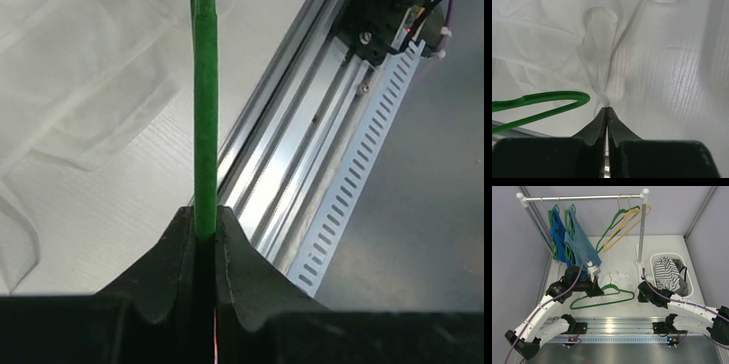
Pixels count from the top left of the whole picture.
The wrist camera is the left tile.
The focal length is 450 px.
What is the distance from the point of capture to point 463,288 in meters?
0.552

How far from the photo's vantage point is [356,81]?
1.589 ft

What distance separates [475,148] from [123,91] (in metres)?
0.441

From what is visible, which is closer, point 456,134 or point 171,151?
point 171,151

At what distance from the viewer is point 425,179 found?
1.735 feet

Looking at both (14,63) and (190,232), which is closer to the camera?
(190,232)

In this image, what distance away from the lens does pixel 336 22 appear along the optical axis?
47.2cm

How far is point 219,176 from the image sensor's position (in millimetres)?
400

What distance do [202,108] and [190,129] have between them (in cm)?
27.6

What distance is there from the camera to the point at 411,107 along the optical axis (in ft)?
1.721

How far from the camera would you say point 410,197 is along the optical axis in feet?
1.692

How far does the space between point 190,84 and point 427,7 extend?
0.283 metres

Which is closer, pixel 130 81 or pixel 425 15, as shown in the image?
pixel 130 81

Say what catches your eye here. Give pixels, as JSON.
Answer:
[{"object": "hanger", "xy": [204, 114]}]

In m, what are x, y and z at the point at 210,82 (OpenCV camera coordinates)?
(-0.008, -0.025, 0.114)

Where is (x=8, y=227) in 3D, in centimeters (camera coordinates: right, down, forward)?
(-16.6, 3.3, 30.9)

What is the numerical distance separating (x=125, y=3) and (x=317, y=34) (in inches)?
7.95

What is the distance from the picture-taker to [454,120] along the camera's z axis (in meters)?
0.560
